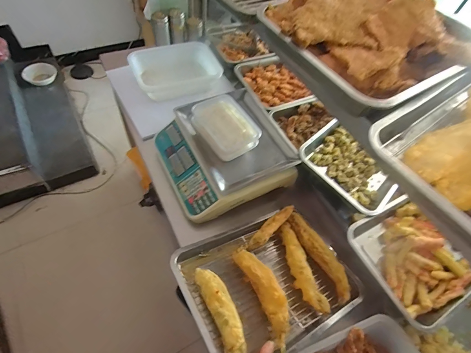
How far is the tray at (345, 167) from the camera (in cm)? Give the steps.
Edge pixels: (314, 134), (384, 208)
Physical span ≈ 29.6 cm
Apparent span = √((384 - 314)² + (208 - 134)²) = 102 px
Focal length ≈ 280 px
Depth = focal length · physical span / apparent span = 280 · 29.6 / 102 = 81.3 cm
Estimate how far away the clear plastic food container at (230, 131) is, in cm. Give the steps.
Edge pixels: (203, 100), (247, 152)
Physical span ≈ 17.6 cm
Apparent span = √((247 - 203)² + (152 - 100)²) = 68 px
Depth = focal length · physical span / apparent span = 280 · 17.6 / 68 = 72.5 cm
